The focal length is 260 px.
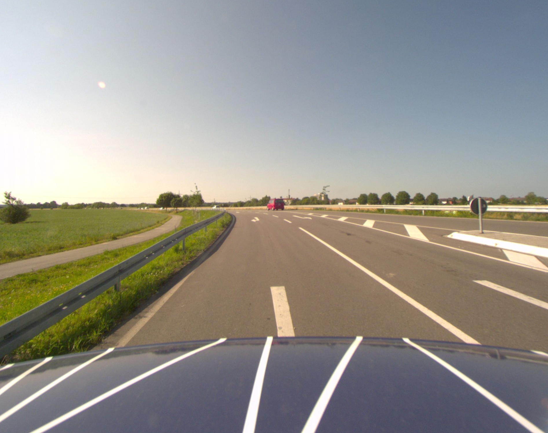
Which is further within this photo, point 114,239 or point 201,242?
point 114,239

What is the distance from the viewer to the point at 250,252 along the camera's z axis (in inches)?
343

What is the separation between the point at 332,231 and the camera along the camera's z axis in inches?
524

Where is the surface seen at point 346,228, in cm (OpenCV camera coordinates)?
(389, 60, 1427)

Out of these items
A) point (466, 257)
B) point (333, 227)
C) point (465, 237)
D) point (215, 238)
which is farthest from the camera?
point (333, 227)

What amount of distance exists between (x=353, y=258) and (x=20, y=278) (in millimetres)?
10794

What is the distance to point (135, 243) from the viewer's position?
2004 centimetres

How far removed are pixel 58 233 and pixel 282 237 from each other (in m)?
27.1

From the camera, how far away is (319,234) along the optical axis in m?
12.3

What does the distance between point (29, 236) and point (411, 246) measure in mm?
31038

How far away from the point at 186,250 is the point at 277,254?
123 inches

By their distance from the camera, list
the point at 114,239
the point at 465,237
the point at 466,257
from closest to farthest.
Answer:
the point at 466,257
the point at 465,237
the point at 114,239

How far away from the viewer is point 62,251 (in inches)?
640

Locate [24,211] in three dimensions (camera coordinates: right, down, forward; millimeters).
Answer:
(-52226, -1114, 54730)

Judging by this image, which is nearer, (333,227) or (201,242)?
(201,242)

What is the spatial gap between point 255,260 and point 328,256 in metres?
2.14

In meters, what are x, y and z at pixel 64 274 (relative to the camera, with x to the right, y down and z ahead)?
(-7.74, 2.15, 9.82)

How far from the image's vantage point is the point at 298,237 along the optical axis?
11.6 meters

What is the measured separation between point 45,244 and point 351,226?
20.2 metres

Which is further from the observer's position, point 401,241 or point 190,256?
point 401,241

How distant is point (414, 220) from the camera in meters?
17.0

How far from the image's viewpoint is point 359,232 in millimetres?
12611

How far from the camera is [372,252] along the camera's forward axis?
26.8ft
